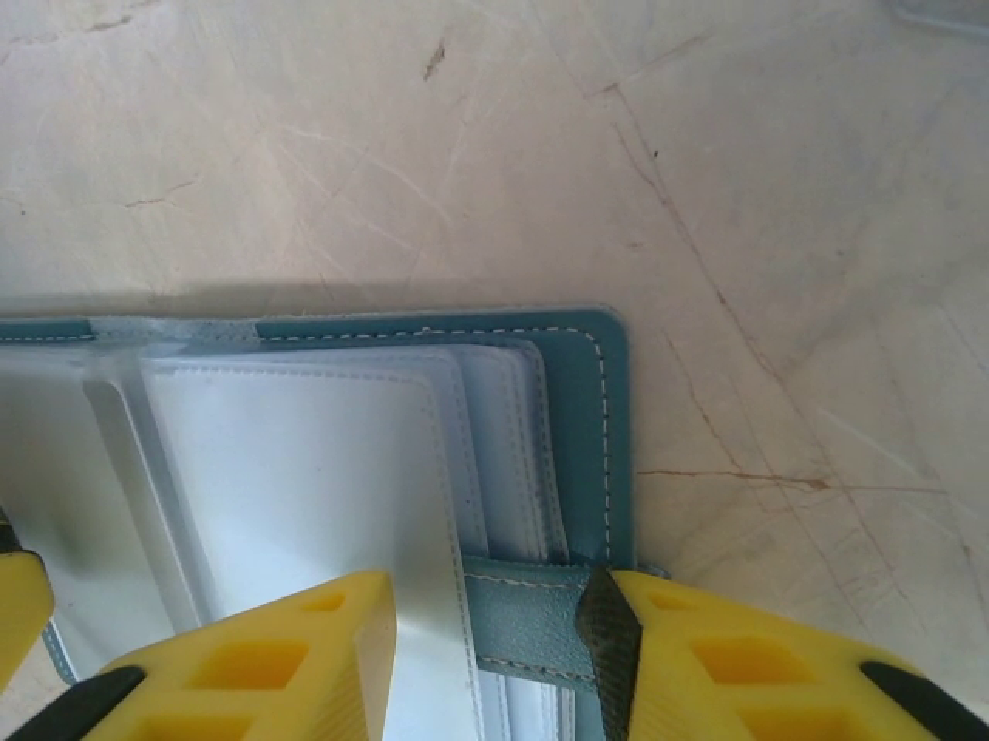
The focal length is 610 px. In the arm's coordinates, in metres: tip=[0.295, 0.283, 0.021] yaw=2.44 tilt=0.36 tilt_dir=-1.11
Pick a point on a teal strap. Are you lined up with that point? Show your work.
Teal strap: at (526, 618)
Where the gripper would land: (503, 588)
Offset right in the picture ≈ 0.003 m
Offset up in the picture ≈ -0.005 m
Picture right, in the arm's axes = (cos(yaw), sin(yaw)) = (cos(2.44), sin(2.44)) = (-0.764, 0.645)
Picture up, in the arm's axes = (-sin(yaw), cos(yaw)) = (-0.645, -0.764)
Move = offset right × picture right + offset up × picture up = 0.003 × (-0.764, 0.645) + (-0.005) × (-0.645, -0.764) = (0.001, 0.006) m
New position = tip + move = (0.295, 0.283) + (0.001, 0.006) = (0.296, 0.289) m
Length of the move = √(0.001² + 0.006²) = 0.006 m
Lined up (within 0.02 m)? 0.006 < 0.02, so yes
